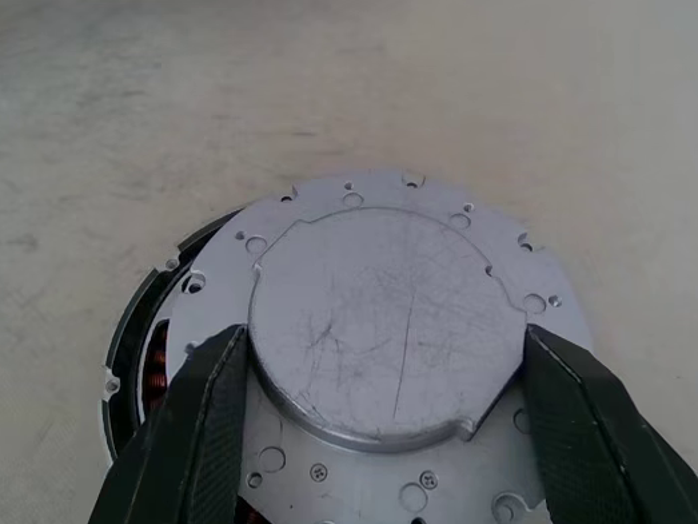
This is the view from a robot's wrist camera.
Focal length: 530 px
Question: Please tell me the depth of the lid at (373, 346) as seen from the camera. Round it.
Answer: 10 centimeters

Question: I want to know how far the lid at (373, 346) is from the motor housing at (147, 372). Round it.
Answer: 6 centimeters

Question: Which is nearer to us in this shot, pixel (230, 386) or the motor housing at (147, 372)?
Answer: Pixel (230, 386)

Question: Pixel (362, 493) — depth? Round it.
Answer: 9 centimeters

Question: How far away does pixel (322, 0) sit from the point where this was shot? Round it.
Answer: 23 centimeters

